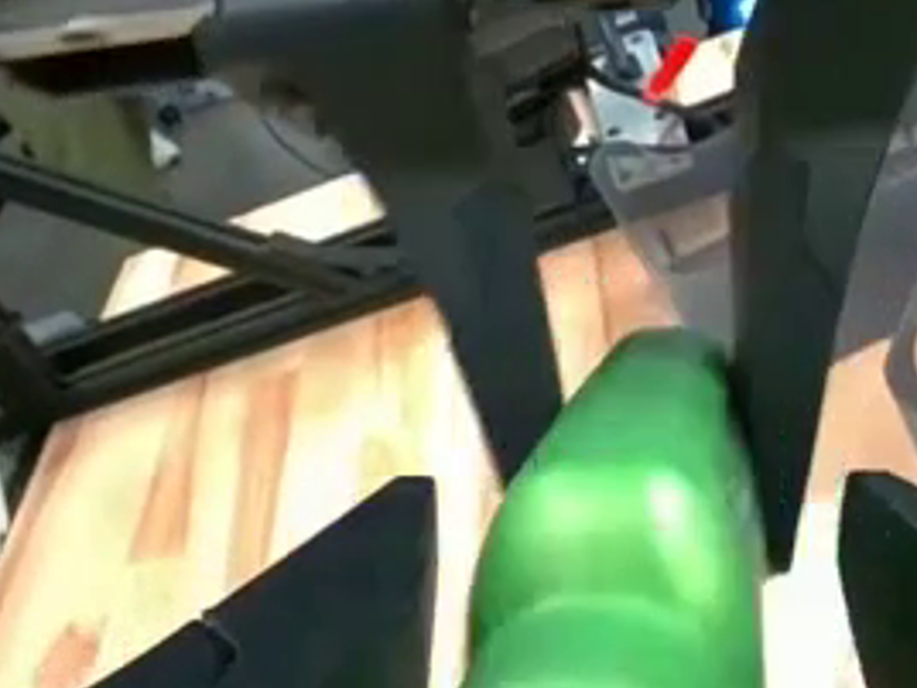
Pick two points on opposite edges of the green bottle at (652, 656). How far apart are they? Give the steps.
True size ~ 2.2 cm
Edges: (474, 614), (760, 682)
Size in the image = sqrt((760 - 474)**2 + (682 - 614)**2) = 294 px
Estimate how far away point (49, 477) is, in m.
0.682
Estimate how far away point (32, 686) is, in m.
0.545
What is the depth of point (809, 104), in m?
0.126
